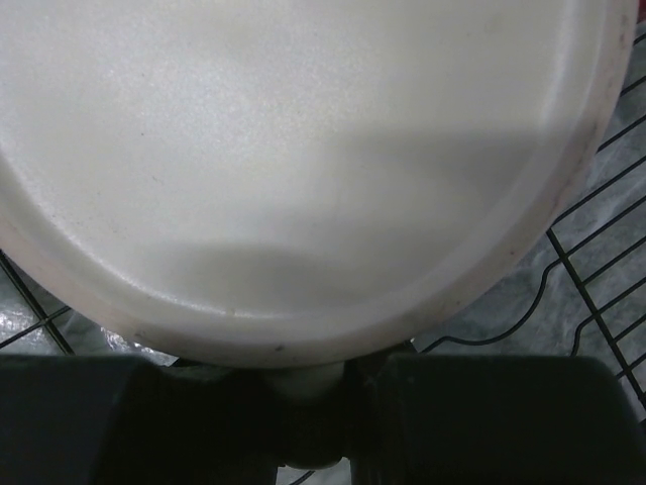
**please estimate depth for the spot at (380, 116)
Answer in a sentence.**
Looking through the camera, the spot at (380, 116) is about 92 mm away.

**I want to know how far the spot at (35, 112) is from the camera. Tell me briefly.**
The camera depth at the spot at (35, 112) is 88 mm.

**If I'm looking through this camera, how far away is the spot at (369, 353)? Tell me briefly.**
The depth of the spot at (369, 353) is 81 mm.

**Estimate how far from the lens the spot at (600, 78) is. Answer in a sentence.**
From the viewpoint of this photo, the spot at (600, 78) is 94 mm away.

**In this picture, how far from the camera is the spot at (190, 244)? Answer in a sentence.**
The camera is separated from the spot at (190, 244) by 91 mm.

